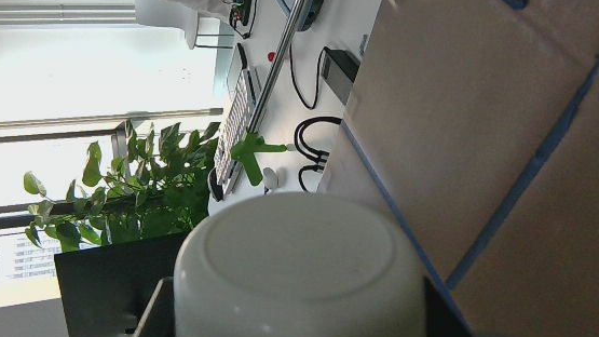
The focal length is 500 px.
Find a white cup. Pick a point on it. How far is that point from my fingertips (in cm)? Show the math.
Where the fingertips would meet: pixel (292, 299), depth: about 16.0 cm
White cup: pixel (298, 285), depth: about 10.5 cm
Forward = object depth - fingertip depth = 10.5 - 16.0 = -5.5 cm
Right of the fingertips: about -0.3 cm
Down from the fingertips: about -2.3 cm
Total distance = sqrt(forward^2 + right^2 + down^2) = sqrt((-5.5)^2 + (-0.3)^2 + (-2.3)^2) = 6.0 cm
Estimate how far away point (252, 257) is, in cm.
11.5
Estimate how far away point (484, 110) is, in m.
0.40
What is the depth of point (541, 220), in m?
0.36
